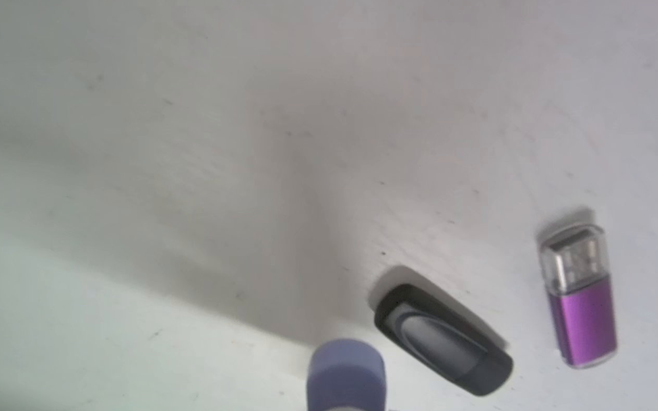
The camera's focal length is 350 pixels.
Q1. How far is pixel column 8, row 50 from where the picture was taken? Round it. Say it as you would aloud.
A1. eight centimetres

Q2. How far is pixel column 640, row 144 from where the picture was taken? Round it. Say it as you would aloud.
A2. nine centimetres

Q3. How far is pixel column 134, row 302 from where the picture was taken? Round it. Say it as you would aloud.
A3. ten centimetres

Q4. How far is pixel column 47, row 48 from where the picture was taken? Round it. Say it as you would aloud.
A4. eight centimetres

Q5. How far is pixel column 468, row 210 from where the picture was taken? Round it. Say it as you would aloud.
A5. nine centimetres

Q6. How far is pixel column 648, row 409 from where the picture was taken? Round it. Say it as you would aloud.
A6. thirteen centimetres

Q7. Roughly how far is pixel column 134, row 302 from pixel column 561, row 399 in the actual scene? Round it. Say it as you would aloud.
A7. fifteen centimetres

